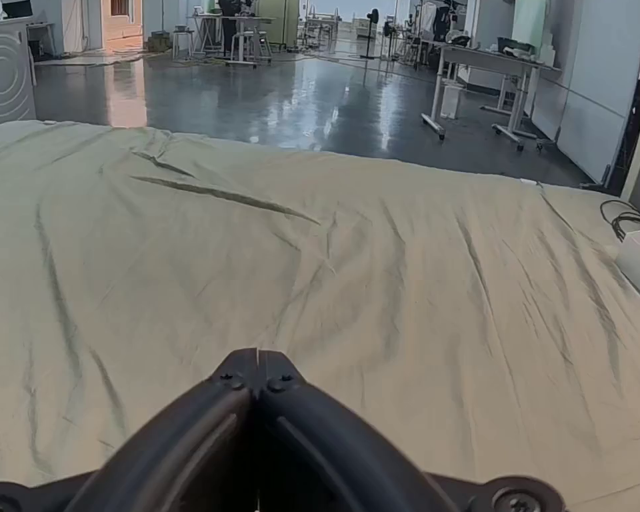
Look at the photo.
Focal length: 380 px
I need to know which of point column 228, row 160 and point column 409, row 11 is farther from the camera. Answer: point column 409, row 11
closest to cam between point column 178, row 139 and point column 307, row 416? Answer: point column 307, row 416
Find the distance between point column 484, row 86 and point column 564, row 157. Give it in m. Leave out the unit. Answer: 2.56
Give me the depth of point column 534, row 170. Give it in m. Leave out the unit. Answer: 2.56
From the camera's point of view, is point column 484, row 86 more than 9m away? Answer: no
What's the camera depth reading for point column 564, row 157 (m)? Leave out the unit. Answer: 2.96
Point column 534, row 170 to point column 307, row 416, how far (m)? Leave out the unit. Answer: 3.03
